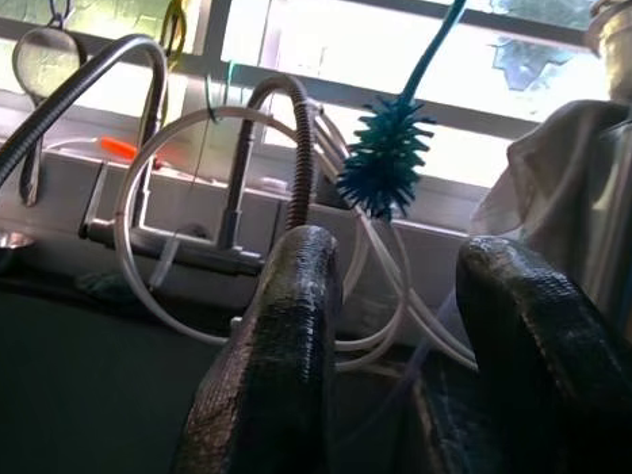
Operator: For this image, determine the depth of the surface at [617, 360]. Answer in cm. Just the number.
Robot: 6.1
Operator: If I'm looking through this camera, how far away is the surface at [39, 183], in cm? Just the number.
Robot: 58.8
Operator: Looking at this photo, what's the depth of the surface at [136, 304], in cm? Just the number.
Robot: 52.9
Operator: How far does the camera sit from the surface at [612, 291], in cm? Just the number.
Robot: 31.8
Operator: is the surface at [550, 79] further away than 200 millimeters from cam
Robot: Yep
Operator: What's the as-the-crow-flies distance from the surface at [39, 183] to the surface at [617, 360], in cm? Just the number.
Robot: 62.5
